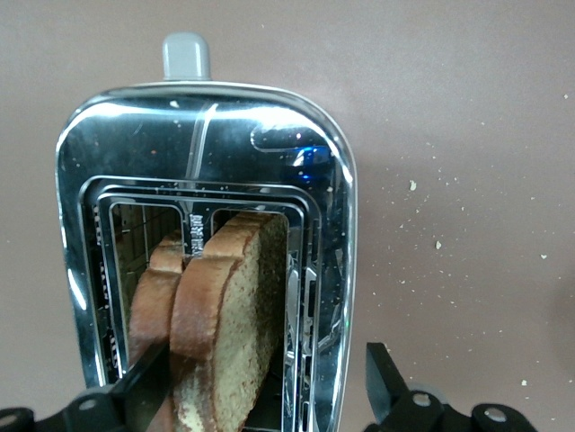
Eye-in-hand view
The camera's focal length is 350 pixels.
How far off is the toaster @ (189,150) from the hand's fingertips?
0.100 m

How far would my fingertips travel in a straight line to get to the bread slice @ (226,333)?
0.027 m

